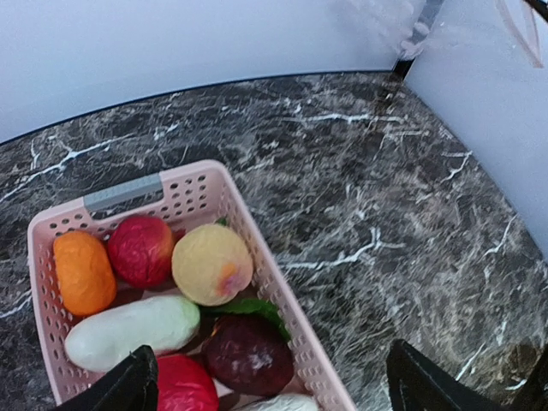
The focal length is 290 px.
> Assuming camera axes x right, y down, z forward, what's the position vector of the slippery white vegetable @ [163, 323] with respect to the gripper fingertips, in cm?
(-9.1, 4.6, 13.6)
